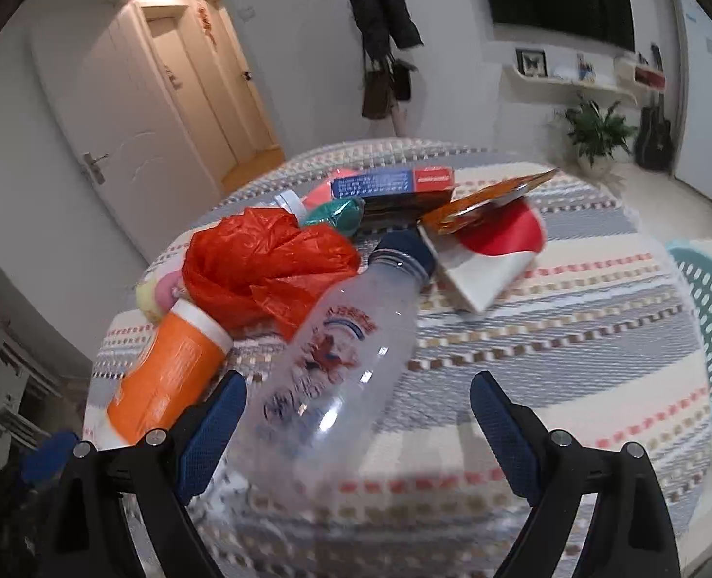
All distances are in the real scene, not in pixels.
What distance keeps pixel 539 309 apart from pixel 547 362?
0.038 m

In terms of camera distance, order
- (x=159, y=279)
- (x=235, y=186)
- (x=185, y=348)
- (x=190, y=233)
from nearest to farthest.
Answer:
(x=185, y=348), (x=159, y=279), (x=190, y=233), (x=235, y=186)

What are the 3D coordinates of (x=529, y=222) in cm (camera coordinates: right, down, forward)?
(10.7, -4.2, 16.0)

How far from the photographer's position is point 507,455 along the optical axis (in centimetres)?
7.3

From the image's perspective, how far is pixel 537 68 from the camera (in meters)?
1.107

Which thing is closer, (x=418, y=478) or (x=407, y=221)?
(x=418, y=478)

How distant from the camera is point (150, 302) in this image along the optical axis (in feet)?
0.665

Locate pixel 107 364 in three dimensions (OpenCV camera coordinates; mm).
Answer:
(-276, 81, 239)

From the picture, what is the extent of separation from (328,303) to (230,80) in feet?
11.068

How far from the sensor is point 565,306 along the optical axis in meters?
0.162

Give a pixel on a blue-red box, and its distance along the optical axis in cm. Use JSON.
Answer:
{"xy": [391, 182], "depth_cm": 20.5}

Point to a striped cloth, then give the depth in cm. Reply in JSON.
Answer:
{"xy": [556, 311], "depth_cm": 16.2}

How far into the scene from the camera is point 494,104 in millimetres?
1356

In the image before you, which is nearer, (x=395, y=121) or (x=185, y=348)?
(x=185, y=348)

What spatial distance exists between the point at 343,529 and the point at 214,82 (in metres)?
3.455

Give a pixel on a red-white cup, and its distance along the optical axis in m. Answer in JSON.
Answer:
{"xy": [493, 257], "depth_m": 0.165}

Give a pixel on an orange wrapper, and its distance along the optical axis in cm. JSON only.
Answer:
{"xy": [488, 199], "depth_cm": 15.1}

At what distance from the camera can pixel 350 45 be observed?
1.183 m

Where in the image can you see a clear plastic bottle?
(333, 360)

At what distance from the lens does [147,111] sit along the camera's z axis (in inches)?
52.78

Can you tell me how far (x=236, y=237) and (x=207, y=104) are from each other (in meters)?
3.305

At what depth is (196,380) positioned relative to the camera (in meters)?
0.161

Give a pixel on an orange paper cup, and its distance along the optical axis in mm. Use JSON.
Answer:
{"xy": [167, 370], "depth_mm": 150}
